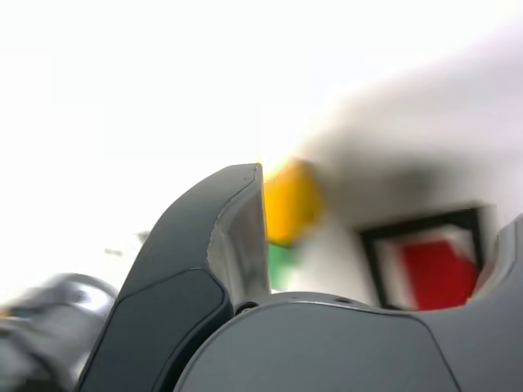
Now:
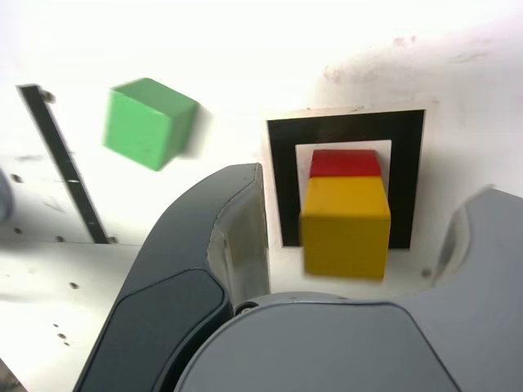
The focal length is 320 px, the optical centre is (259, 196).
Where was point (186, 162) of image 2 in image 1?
[290, 270]
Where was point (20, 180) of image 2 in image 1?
hidden
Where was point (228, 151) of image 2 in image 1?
[326, 257]
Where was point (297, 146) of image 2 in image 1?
[385, 244]
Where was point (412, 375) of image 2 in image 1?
on the gripper
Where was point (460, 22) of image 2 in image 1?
[506, 137]
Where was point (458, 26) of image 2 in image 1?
[505, 140]
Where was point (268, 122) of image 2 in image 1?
[358, 230]
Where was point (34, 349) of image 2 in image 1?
out of view
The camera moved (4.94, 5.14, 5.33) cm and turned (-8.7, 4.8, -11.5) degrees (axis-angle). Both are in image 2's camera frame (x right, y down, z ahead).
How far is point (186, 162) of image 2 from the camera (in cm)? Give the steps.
Same point in image 1: (290, 270)
Lens distortion: small
Corrected for the turn = (290, 270) rotated by (8.7, -4.8, 11.5) degrees = (253, 222)
Shift in x = 253 - 186 = 67 px
Pixels from centre = 253 - 259 = -6 px
Depth = (focal length * move right - pixels from centre * move ahead) / shift = (320 * 4.94 - (-6) * 5.33) / 67 = (1580.8 - (-31.98)) / 67 = 1612.78 / 67 = 24.1 cm
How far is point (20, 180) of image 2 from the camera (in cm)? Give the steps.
Same point in image 1: hidden, so can't triangulate
Depth by eye: about 29.2 cm
